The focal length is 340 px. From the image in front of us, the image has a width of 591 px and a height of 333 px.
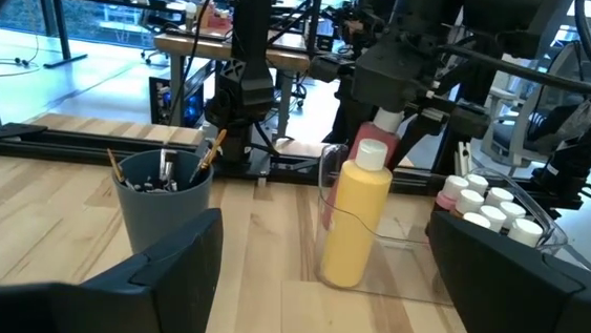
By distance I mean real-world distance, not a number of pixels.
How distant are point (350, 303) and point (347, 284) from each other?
2.3cm

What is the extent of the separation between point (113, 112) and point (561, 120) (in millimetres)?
3078

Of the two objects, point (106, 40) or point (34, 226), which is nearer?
point (34, 226)

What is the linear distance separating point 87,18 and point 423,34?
4.912 metres

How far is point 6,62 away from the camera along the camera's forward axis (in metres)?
3.603

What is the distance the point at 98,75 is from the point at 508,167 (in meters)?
3.936

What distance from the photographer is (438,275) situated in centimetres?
40.5

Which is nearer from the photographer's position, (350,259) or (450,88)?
(350,259)

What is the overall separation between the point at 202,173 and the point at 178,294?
274mm

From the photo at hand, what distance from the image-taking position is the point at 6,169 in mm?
502

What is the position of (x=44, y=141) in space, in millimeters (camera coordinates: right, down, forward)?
(-412, -41, 567)

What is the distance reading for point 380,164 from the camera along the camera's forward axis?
1.071 feet

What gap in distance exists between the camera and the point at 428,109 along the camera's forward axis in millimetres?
317

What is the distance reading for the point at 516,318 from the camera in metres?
0.067

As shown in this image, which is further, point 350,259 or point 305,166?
point 305,166

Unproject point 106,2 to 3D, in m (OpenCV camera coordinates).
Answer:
(-2.036, -1.768, 3.711)

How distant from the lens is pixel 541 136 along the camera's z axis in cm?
169.2

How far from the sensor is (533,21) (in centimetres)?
23.9

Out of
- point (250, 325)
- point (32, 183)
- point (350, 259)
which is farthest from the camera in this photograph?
point (32, 183)

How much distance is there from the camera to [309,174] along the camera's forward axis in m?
0.568

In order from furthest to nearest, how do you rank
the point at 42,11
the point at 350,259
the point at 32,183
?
the point at 42,11, the point at 32,183, the point at 350,259

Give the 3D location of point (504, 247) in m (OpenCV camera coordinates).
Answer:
(0.048, 0.019, 0.076)

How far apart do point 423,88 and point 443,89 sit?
0.851 ft
